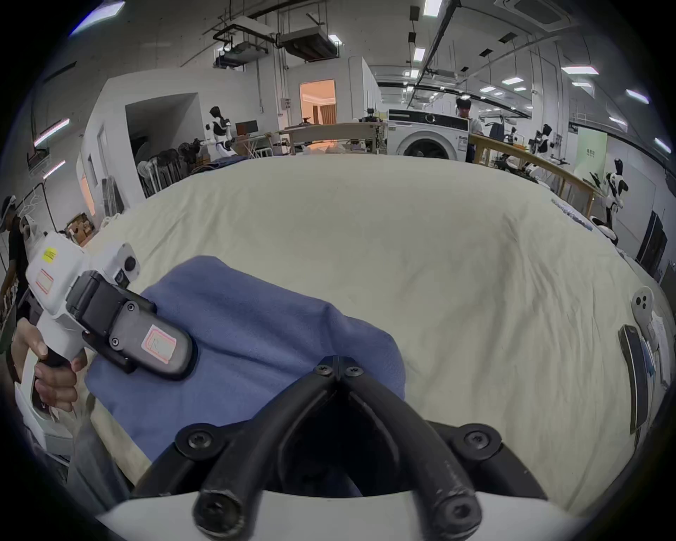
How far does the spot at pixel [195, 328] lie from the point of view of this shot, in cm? It's 14.5 centimeters away.
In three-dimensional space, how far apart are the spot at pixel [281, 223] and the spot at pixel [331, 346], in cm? Straight line: 22.4 centimeters.
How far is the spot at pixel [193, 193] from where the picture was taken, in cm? Looks like 50.7 centimeters.
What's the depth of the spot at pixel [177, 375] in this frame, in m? 0.116 meters or so.
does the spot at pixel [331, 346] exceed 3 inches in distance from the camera Yes.
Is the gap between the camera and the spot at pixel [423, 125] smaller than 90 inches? Yes.
